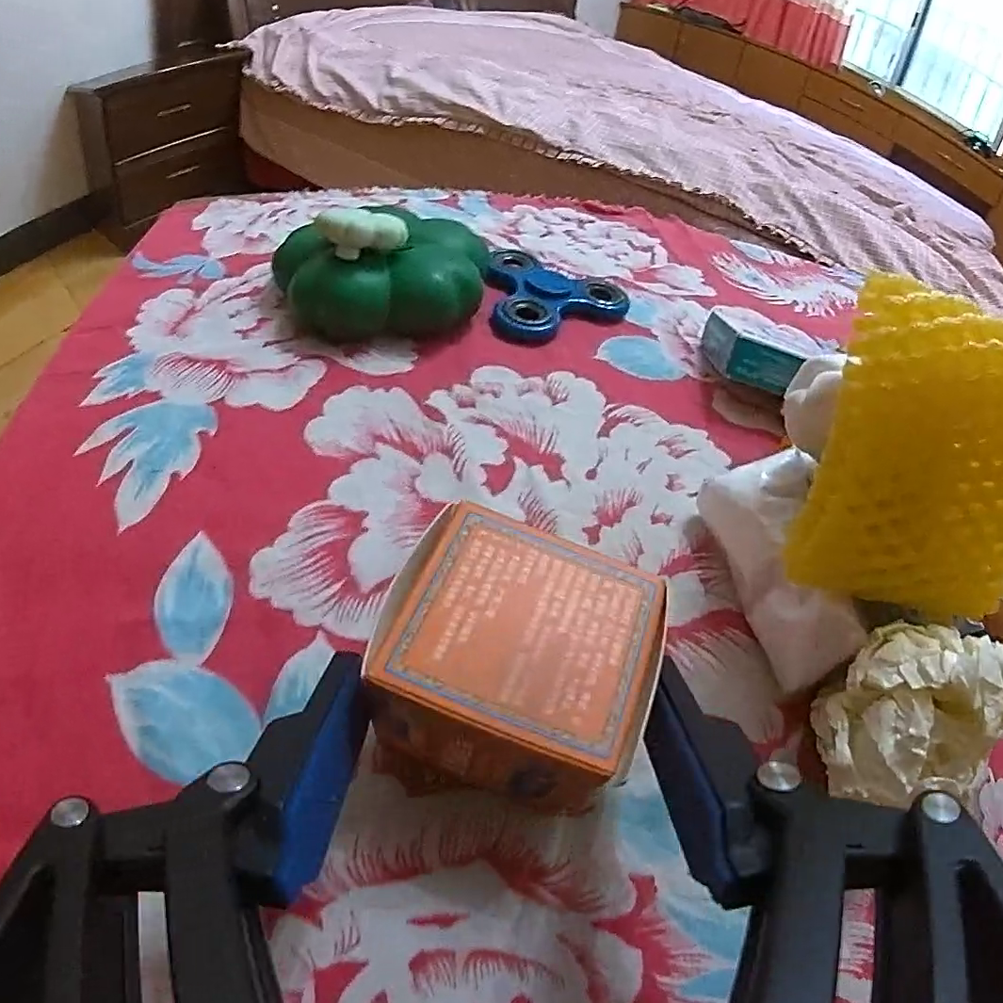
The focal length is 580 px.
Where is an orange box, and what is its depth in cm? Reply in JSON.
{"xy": [518, 637], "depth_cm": 10.0}
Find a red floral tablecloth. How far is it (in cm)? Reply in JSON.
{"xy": [212, 478], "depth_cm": 16.5}
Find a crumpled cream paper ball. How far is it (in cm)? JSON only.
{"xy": [923, 708], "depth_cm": 10.1}
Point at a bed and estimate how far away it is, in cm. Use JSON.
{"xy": [607, 111], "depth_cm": 82.6}
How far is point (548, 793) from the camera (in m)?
0.100
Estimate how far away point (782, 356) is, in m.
0.209
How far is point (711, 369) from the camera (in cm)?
24.4
